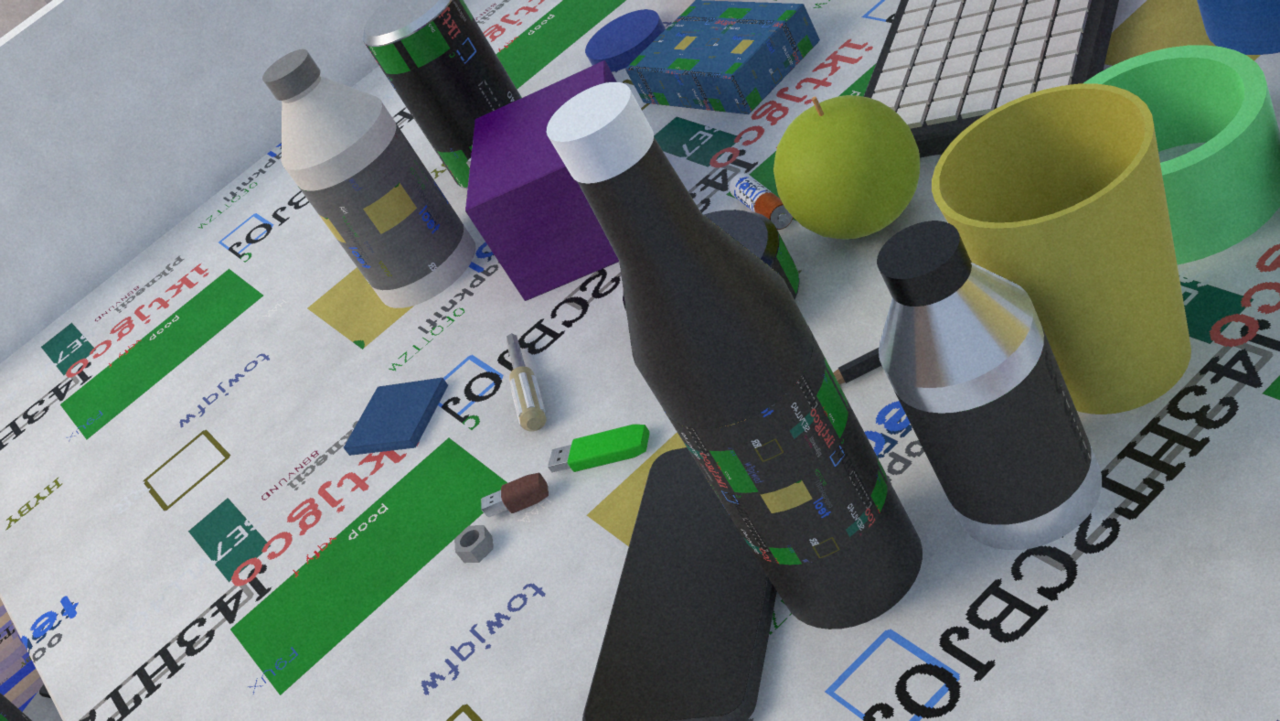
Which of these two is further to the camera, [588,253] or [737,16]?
[737,16]

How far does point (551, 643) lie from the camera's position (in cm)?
67.3

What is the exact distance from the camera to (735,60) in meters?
0.922

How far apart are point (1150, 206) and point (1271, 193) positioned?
0.414 feet

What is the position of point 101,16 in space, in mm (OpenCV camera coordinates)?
(-389, -248, 1127)

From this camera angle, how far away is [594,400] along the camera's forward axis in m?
0.788

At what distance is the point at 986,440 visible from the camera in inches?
21.94

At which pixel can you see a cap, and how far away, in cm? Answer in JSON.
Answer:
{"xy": [624, 38], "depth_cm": 105.4}

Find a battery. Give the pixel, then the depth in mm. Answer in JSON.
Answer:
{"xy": [760, 199], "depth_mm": 827}

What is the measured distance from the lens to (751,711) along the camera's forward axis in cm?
59.2

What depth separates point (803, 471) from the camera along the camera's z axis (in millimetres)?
555

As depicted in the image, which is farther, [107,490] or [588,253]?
[107,490]

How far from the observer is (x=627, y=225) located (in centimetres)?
50.5

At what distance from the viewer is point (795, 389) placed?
1.771 ft

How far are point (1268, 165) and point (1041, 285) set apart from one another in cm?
14.9

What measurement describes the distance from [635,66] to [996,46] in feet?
0.800

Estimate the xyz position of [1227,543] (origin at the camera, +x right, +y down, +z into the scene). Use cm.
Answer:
(20.8, 6.5, 55.3)

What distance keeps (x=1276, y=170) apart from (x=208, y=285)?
2.363 feet
